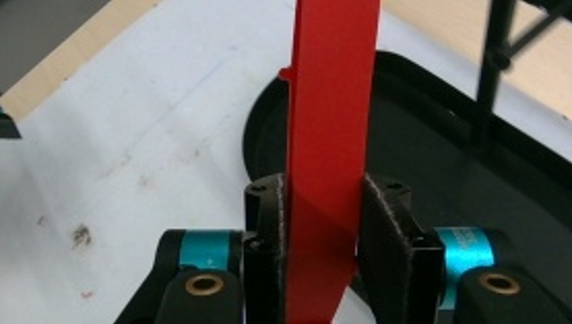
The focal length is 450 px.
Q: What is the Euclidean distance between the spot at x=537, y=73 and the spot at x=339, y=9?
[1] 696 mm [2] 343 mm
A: [2]
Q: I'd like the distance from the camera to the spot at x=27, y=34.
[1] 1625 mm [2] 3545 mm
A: [1]
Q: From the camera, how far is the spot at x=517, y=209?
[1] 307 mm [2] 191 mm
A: [1]
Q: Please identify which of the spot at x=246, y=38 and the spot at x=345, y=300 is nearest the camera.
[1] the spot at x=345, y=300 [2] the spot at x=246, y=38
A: [1]
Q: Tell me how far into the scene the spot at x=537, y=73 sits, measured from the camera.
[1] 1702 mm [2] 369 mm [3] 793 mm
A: [2]
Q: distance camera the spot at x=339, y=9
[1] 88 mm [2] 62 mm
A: [1]
